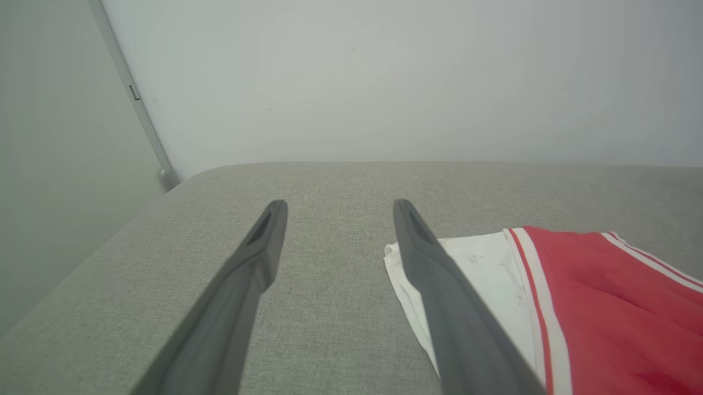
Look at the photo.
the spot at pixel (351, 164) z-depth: 45.6 cm
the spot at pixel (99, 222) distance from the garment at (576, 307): 84.4 cm
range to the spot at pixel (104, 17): 57.4 cm
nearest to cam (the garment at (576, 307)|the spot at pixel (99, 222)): the garment at (576, 307)
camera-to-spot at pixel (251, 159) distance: 73.5 cm
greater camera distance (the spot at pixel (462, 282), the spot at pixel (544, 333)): the spot at pixel (544, 333)
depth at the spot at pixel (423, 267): 7.7 cm
